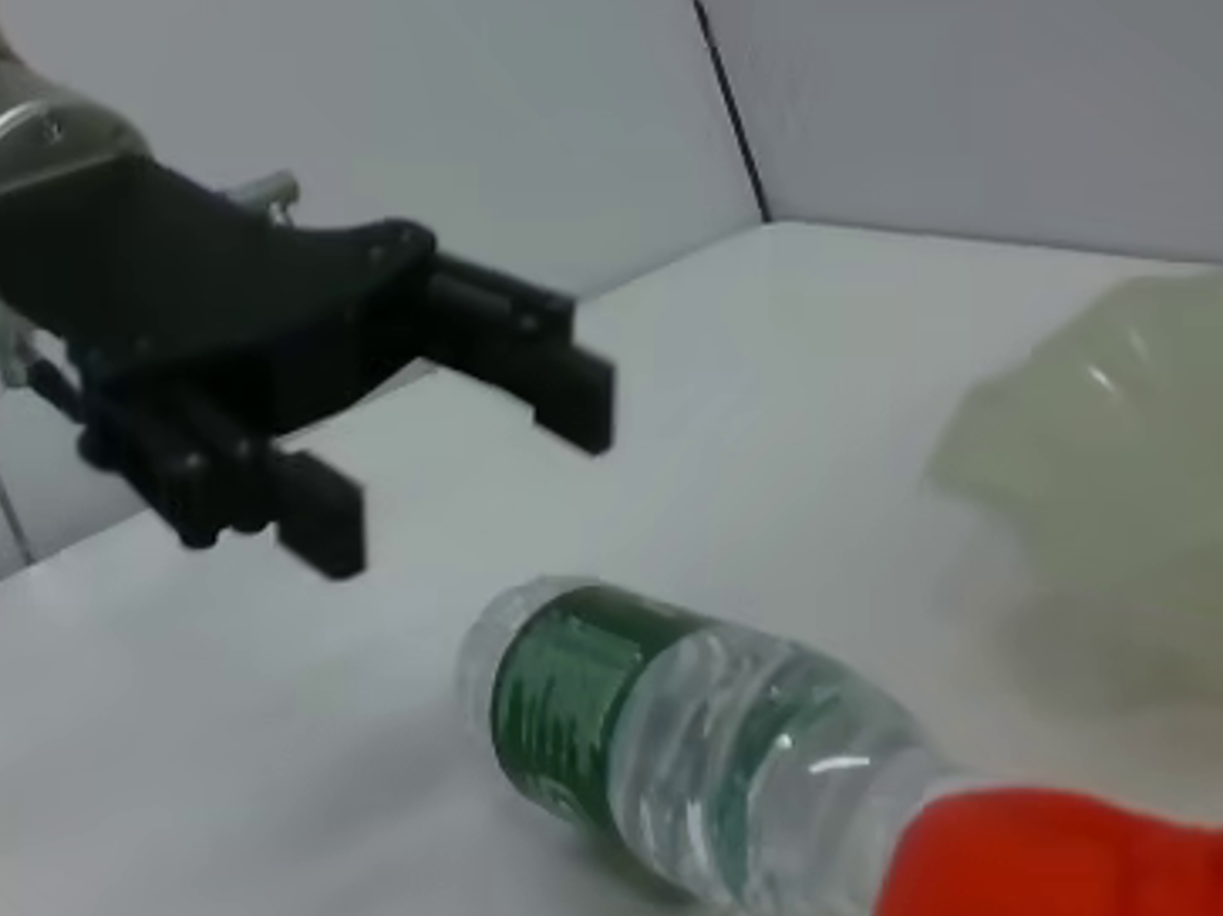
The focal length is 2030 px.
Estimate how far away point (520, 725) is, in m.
0.503
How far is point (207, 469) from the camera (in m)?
0.403
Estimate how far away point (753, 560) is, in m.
0.657
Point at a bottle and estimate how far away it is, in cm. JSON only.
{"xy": [702, 756], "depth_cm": 44.5}
